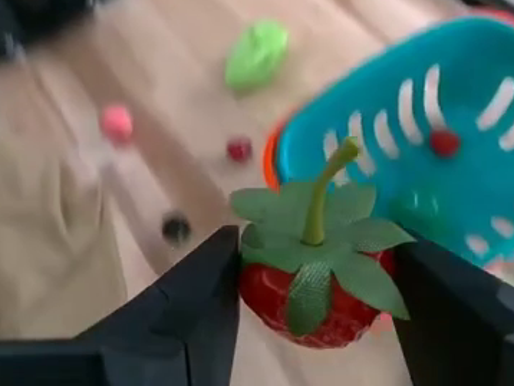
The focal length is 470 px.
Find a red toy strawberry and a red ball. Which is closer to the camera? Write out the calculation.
Red toy strawberry: pixel (318, 287), depth: about 8.6 cm
Red ball: pixel (445, 141), depth: about 40.3 cm
Comparison: 8.6 < 40.3
Closer to the camera: red toy strawberry
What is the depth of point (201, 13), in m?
0.544
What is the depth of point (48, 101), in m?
0.512
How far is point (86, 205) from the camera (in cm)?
42.8
